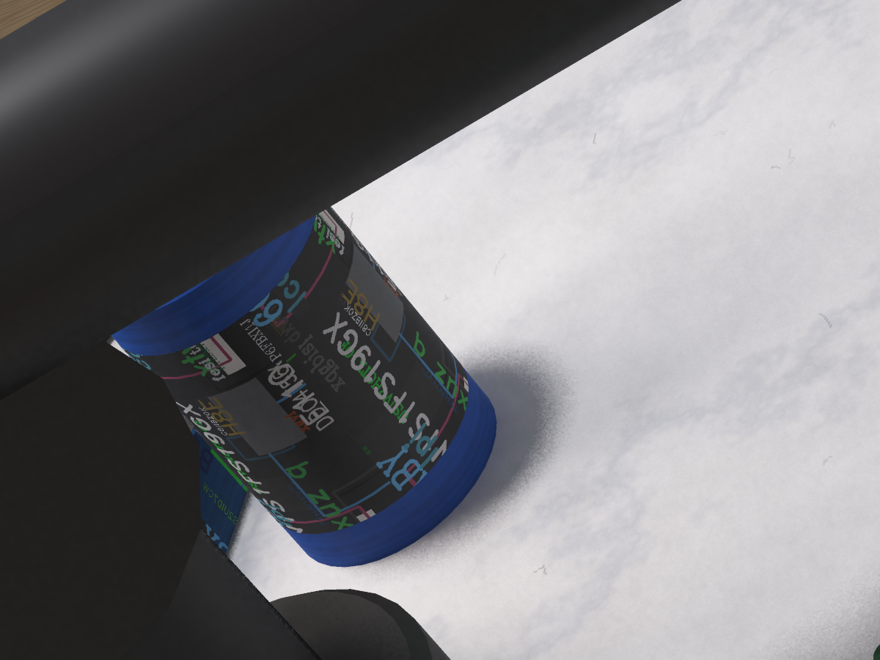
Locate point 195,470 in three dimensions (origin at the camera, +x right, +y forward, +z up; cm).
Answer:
(-5.7, 86.4, -3.3)

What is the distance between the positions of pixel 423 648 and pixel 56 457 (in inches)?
5.41

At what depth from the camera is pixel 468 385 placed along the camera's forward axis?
1.04 metres

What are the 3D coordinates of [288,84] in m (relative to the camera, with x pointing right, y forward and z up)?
(-0.032, 0.783, 0.052)

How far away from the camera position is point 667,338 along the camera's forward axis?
103.1cm

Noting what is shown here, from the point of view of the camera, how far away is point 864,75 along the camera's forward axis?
1.06 m

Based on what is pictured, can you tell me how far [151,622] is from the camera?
2.851 feet

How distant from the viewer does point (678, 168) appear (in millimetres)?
1086

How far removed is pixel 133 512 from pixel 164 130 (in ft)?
0.38

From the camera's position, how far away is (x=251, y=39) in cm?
78.2

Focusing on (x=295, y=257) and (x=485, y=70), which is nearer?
(x=485, y=70)

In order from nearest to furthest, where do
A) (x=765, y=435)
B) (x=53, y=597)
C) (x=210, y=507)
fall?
(x=53, y=597)
(x=765, y=435)
(x=210, y=507)

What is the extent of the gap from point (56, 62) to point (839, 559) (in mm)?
254

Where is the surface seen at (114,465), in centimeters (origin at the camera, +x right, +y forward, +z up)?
(-7.5, 85.3, -3.1)

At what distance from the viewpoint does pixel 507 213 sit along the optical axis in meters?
1.12

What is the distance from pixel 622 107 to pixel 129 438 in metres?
0.31

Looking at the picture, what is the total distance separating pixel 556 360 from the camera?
1054 millimetres

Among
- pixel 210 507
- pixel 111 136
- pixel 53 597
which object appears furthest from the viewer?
pixel 210 507

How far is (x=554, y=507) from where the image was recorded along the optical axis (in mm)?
1007

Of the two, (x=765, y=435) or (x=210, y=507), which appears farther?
(x=210, y=507)

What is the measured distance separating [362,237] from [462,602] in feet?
0.63

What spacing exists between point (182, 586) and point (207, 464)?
190 mm

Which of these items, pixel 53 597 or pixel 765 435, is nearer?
pixel 53 597
